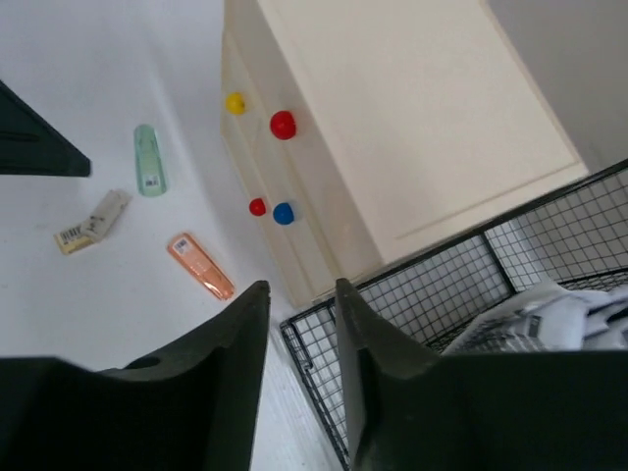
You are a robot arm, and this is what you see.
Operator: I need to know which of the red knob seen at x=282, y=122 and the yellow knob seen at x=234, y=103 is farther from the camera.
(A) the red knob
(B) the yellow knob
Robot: B
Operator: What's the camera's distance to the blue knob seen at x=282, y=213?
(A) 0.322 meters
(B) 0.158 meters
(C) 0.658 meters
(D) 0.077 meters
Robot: A
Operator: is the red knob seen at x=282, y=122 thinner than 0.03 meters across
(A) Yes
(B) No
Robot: A
